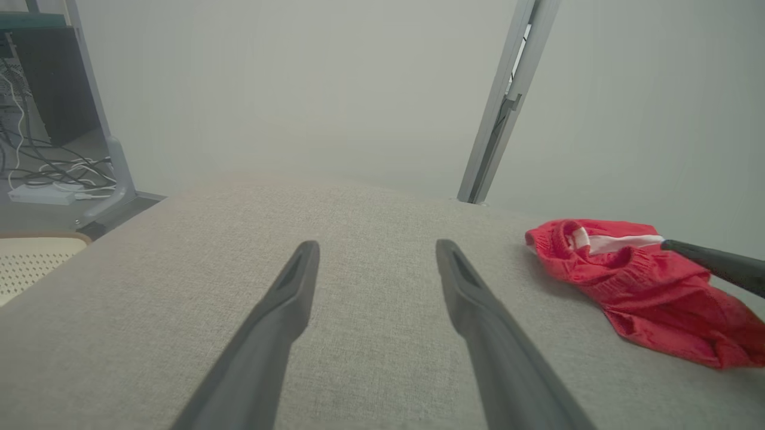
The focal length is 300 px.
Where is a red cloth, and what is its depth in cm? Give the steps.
Position in the image: (667, 311)
Opposite edges: (618, 333), (680, 256)
Apparent size = √((680 − 618)² + (333 − 256)²) = 99 px
Real size ≈ 8.3 cm
Depth = focal length × real size ÷ apparent size = 300 × 8.3 ÷ 99 = 25.2 cm
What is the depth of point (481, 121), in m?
0.657
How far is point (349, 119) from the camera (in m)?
0.689
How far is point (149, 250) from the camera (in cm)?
26.7
